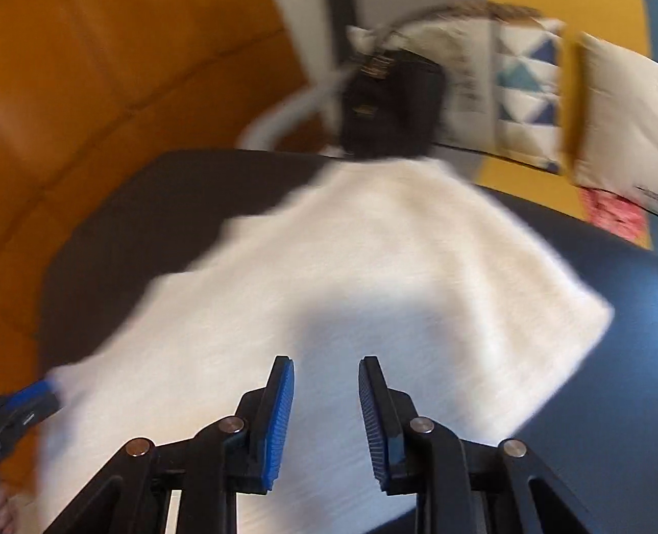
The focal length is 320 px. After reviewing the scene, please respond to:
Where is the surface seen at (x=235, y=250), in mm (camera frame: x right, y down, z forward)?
(-81, -14, 264)

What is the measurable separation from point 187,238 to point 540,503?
33.8cm

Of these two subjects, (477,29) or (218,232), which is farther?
(477,29)

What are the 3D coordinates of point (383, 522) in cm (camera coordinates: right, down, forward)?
(2.5, 11.7, 10.7)

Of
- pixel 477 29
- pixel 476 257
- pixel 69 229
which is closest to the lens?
pixel 476 257

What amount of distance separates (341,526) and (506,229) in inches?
7.96

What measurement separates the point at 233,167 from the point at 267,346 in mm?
268

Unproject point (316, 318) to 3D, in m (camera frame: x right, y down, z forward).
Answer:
(-0.008, 0.032, 0.195)

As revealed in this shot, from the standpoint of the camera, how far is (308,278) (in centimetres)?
21.8

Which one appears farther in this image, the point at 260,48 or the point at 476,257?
the point at 260,48

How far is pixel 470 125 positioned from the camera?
0.561 m

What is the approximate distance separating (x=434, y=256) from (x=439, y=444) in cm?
14.6

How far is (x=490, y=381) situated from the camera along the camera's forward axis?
0.442ft

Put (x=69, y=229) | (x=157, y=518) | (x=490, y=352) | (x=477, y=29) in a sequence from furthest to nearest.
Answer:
(x=69, y=229) → (x=477, y=29) → (x=490, y=352) → (x=157, y=518)

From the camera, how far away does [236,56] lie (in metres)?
0.942

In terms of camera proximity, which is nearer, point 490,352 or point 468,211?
point 490,352

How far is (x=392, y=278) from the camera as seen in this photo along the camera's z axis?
195mm

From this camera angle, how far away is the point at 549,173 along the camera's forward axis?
483mm

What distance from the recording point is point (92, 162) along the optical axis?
0.711 metres

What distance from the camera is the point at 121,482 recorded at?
4.7cm

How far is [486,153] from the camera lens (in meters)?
0.562

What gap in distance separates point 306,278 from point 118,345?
19.5 centimetres

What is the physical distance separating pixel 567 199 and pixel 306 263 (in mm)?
470
